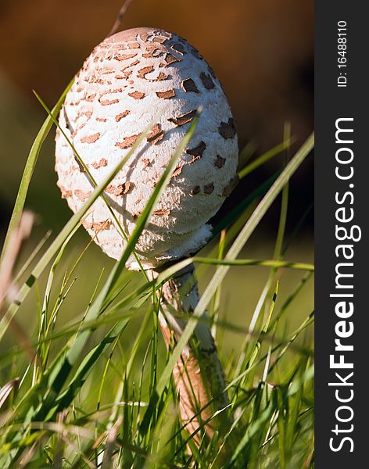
(1) Quick one: depth of the blade of grass in front of mushroom near column 112, row 278?
A: 0.286 m
B: 0.148 m
Solution: A
(2) I'd like the real length of the mushroom near column 190, row 193, please.
A: 0.066 m
B: 0.278 m
C: 0.136 m
D: 0.570 m
Solution: C
(3) To pick up the mushroom near column 190, row 193, how wide is it across?
A: 0.059 m
B: 0.030 m
Solution: A
(4) Let's figure out how wide the mushroom stem near column 194, row 359 is.
Solution: 0.015 m
